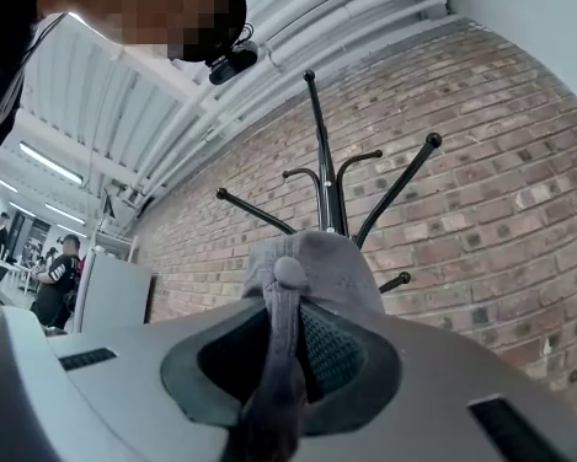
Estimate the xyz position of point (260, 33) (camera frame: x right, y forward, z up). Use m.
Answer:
(-0.143, 0.637, 1.017)

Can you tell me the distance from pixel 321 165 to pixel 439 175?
0.387m

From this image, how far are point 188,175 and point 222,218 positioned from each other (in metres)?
1.165

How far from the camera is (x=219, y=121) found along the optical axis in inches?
47.06

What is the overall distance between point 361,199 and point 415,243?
21.5cm

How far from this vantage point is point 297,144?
85.4cm

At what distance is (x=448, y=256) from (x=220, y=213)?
3.535ft

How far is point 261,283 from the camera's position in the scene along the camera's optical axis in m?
0.104

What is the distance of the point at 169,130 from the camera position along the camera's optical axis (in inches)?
48.53

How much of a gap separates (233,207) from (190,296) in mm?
594

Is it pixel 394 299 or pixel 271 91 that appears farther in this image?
pixel 271 91

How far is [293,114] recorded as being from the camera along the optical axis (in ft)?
3.187

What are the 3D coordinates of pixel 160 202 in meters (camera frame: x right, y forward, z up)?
(-1.806, 2.275, 0.362)

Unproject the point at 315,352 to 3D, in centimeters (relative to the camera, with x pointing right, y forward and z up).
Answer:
(1.4, 8.7, -6.2)

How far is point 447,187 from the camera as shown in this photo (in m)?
0.417

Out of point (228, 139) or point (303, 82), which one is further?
point (228, 139)

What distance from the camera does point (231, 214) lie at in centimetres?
99.7

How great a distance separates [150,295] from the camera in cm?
143.7

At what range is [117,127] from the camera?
1.521 m

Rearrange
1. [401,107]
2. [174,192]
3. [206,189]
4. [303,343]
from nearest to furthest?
[303,343]
[401,107]
[206,189]
[174,192]

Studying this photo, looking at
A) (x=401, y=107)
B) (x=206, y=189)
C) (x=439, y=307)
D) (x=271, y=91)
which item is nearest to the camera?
(x=439, y=307)

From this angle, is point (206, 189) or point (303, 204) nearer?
point (303, 204)

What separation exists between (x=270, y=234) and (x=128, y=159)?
9.270ft
